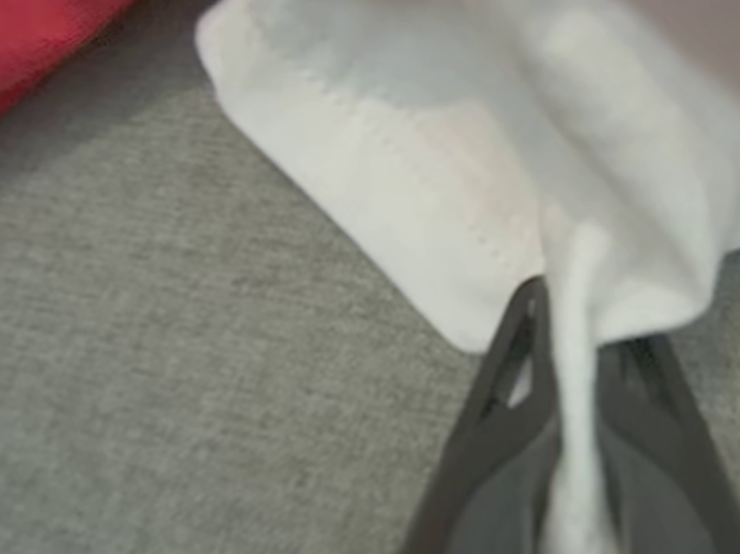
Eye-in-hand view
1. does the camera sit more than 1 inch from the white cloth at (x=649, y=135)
yes
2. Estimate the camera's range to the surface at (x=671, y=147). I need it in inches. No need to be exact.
It's 3 inches away.
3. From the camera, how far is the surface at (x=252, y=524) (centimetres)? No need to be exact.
I'd say 10 centimetres.
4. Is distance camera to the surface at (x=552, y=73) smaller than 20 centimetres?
yes
